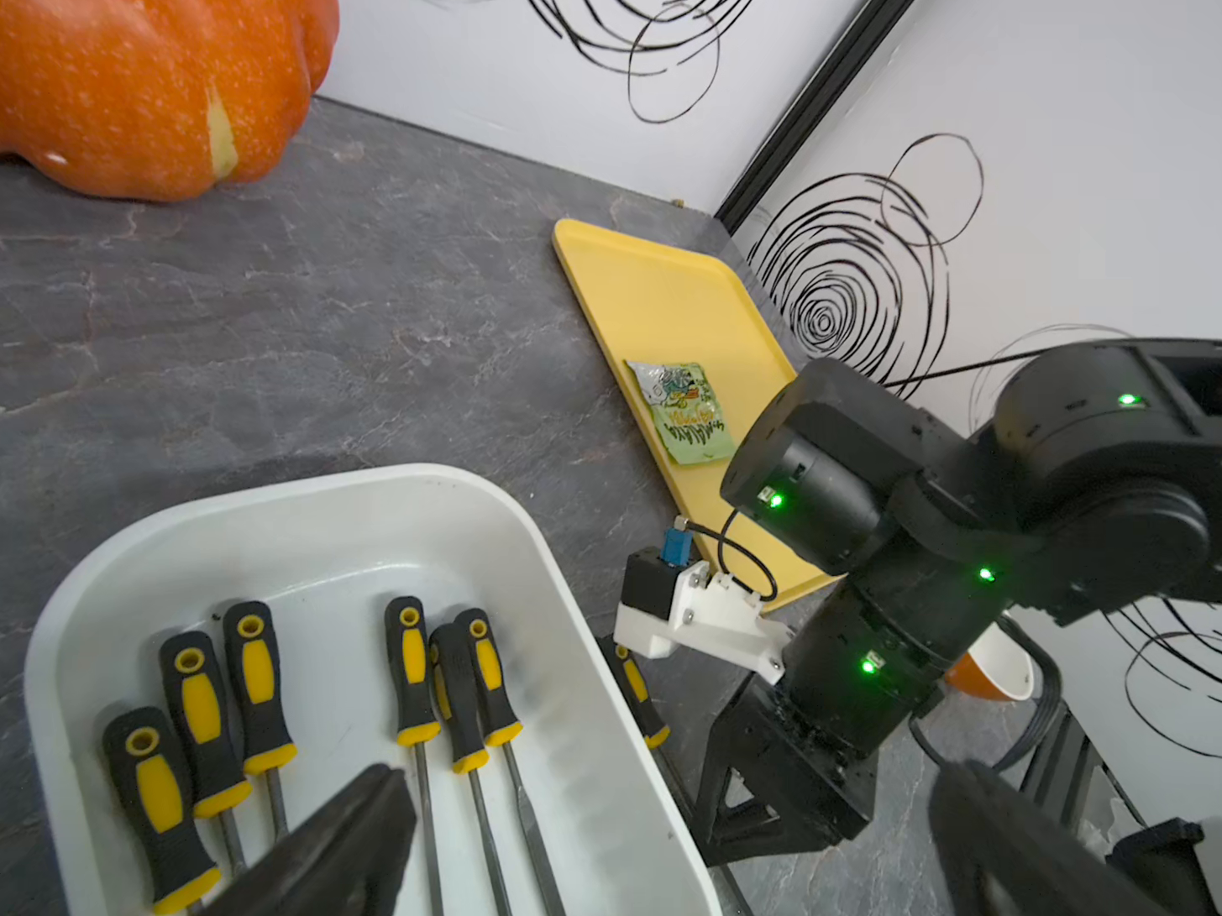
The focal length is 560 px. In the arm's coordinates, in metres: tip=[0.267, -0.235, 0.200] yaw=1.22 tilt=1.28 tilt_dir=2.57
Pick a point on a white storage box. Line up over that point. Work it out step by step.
White storage box: at (337, 542)
Going straight down, the gripper lands at: (375, 910)
Error right in the picture ~ -0.062 m
Error up in the picture ~ 0.117 m
Picture right, in the arm's axes = (cos(yaw), sin(yaw)) = (cos(1.22), sin(1.22)) = (0.344, 0.939)
Picture up, in the arm's axes = (-sin(yaw), cos(yaw)) = (-0.939, 0.344)
Move = error right * picture right + error up * picture up = -0.062 * (0.344, 0.939) + 0.117 * (-0.939, 0.344) = (-0.131, -0.018) m
Target = tip + move = (0.267, -0.235) + (-0.131, -0.018) = (0.136, -0.253) m
Length of the move = sqrt((-0.131)**2 + (-0.018)**2) = 0.132 m
Lined up before the move (within 0.02 m)? 0.132 >= 0.02, so no
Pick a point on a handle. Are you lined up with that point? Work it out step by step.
Handle: at (141, 742)
Going straight down, the gripper lands at: (375, 910)
Error right in the picture ~ -0.091 m
Error up in the picture ~ 0.037 m
Picture right, in the arm's axes = (cos(yaw), sin(yaw)) = (cos(1.22), sin(1.22)) = (0.344, 0.939)
Picture up, in the arm's axes = (-sin(yaw), cos(yaw)) = (-0.939, 0.344)
Move = error right * picture right + error up * picture up = -0.091 * (0.344, 0.939) + 0.037 * (-0.939, 0.344) = (-0.066, -0.073) m
Target = tip + move = (0.267, -0.235) + (-0.066, -0.073) = (0.201, -0.308) m
Length of the move = sqrt((-0.066)**2 + (-0.073)**2) = 0.098 m
Lined up (within 0.02 m)? 0.098 >= 0.02, so no
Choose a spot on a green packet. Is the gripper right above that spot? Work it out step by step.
Green packet: at (679, 392)
Going straight down, the gripper lands at: (375, 910)
Error right in the picture ~ 0.135 m
Error up in the picture ~ 0.350 m
Picture right, in the arm's axes = (cos(yaw), sin(yaw)) = (cos(1.22), sin(1.22)) = (0.344, 0.939)
Picture up, in the arm's axes = (-sin(yaw), cos(yaw)) = (-0.939, 0.344)
Move = error right * picture right + error up * picture up = 0.135 * (0.344, 0.939) + 0.350 * (-0.939, 0.344) = (-0.282, 0.247) m
Target = tip + move = (0.267, -0.235) + (-0.282, 0.247) = (-0.015, 0.012) m
Length of the move = sqrt((-0.282)**2 + 0.247**2) = 0.375 m
Lined up (within 0.02 m)? 0.375 >= 0.02, so no
